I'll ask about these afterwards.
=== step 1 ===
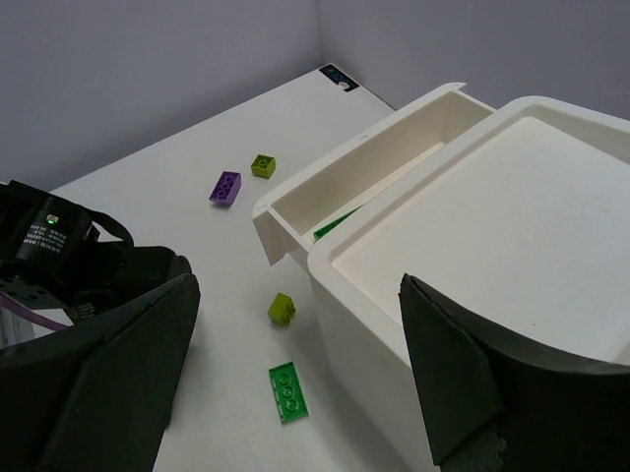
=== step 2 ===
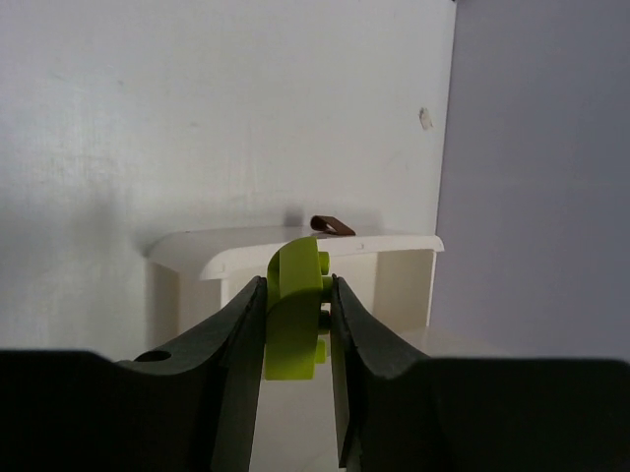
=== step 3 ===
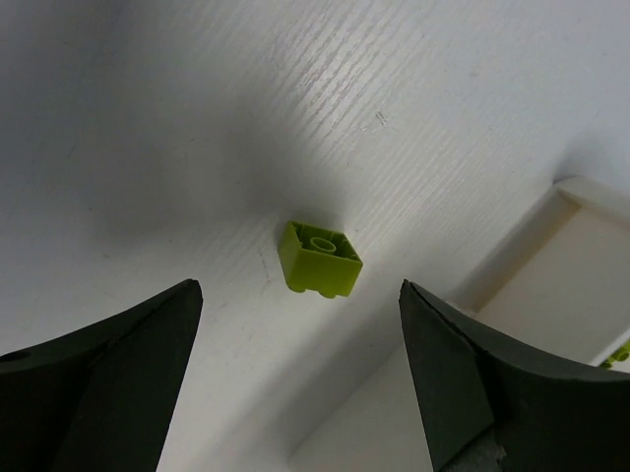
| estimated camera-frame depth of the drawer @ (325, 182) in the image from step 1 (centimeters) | 36.7 |
